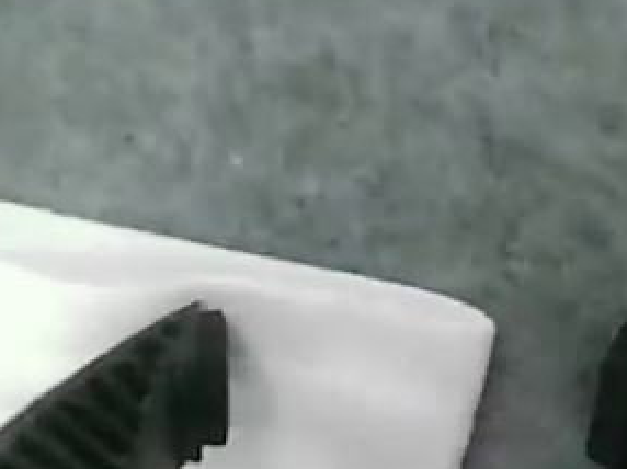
From the camera, how far is the spot at (x=599, y=275)? Round it. 5 inches
Distance of the spot at (x=53, y=182) from the lens? Round it. 5 inches
camera to the spot at (x=516, y=441) distance pls
Round it. 5 inches
The spot at (x=253, y=367) closer than 10 inches to the lens? (yes/no) yes
What's the range from the camera to the spot at (x=485, y=463)? Round it. 5 inches
What's the camera's distance to the spot at (x=185, y=193)? Round it. 5 inches
Camera distance of the spot at (x=255, y=235)? Round it. 5 inches
